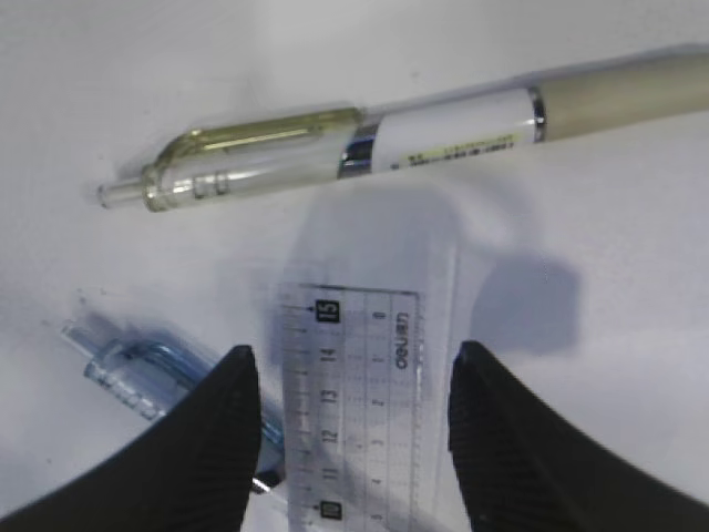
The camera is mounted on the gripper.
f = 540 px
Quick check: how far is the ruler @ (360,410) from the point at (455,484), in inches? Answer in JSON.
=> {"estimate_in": 1.5}
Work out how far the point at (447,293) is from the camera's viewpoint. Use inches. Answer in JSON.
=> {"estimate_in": 4.9}
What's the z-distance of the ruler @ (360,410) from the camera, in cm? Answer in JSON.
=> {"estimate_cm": 11.9}
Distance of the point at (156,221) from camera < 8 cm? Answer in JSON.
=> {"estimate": false}
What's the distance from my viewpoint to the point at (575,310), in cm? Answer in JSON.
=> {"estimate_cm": 12.4}
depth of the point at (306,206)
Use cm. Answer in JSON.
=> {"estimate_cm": 12.3}
